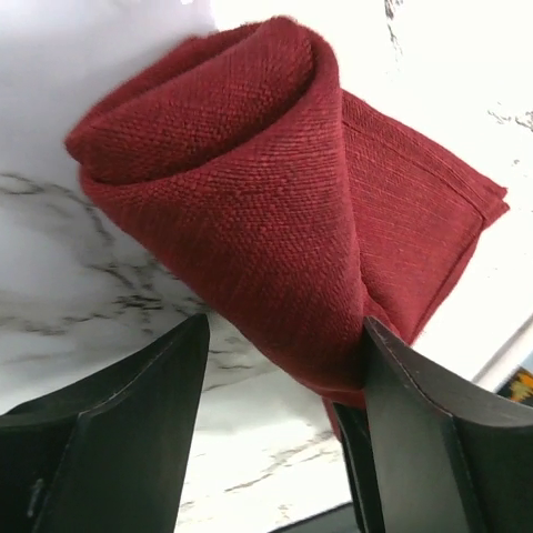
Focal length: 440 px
Input: I want to know the distance between the gripper fingertips and the cloth at (311,215).
Output: 0.056 m from the fingertips.
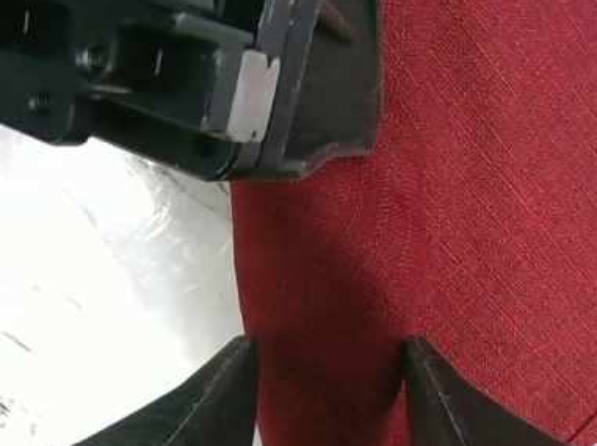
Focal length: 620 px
Input: I want to know the distance between the gripper fingertips and the cloth at (568,208).
Output: 0.086 m from the fingertips.
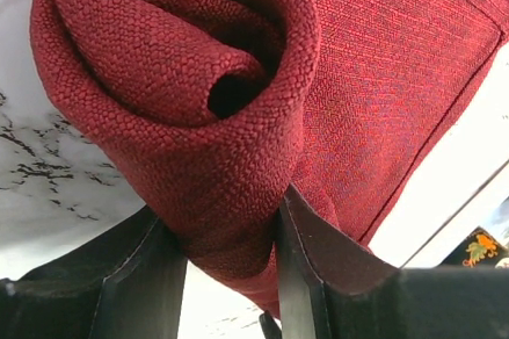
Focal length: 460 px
Input: I want to know the distance between the gripper fingertips and the cloth at (253,31).
Output: 0.065 m from the fingertips.
